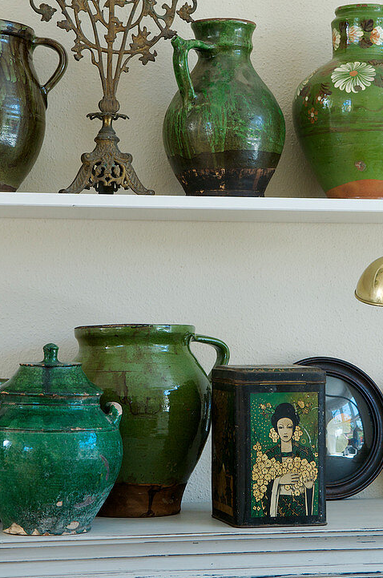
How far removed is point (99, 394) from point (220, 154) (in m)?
0.37

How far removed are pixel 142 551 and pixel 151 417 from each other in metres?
0.18

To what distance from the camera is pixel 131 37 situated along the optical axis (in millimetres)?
1221

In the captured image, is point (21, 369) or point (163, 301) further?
point (163, 301)

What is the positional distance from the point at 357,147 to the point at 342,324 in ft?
1.03

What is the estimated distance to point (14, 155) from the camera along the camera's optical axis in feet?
3.80

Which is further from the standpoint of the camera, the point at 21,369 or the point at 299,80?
the point at 299,80

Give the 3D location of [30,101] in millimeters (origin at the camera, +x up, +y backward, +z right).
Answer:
(257, -1171, -222)

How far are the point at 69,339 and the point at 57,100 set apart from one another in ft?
1.22

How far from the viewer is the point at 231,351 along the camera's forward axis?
138 centimetres

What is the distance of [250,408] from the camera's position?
114 centimetres

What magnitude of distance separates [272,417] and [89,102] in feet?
1.85

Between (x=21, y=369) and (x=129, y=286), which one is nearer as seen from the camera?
(x=21, y=369)

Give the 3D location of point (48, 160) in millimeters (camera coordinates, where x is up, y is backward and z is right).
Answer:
(199, -1328, -222)

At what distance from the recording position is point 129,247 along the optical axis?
1.35m

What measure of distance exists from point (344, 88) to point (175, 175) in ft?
0.95

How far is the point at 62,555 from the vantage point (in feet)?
3.44

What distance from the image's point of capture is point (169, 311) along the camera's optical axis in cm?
136

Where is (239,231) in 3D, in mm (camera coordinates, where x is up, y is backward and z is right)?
(93, -1386, 77)

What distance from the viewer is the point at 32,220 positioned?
1319 mm

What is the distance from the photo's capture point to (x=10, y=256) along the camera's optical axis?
1.32m
